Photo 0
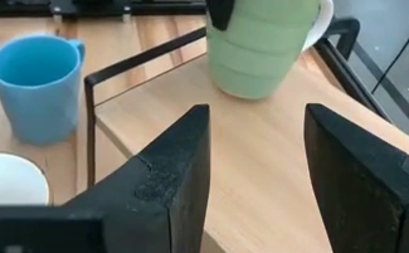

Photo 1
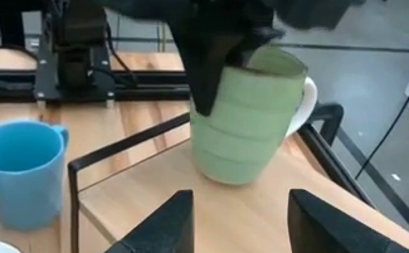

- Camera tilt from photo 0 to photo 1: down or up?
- up
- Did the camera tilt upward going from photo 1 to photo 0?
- no
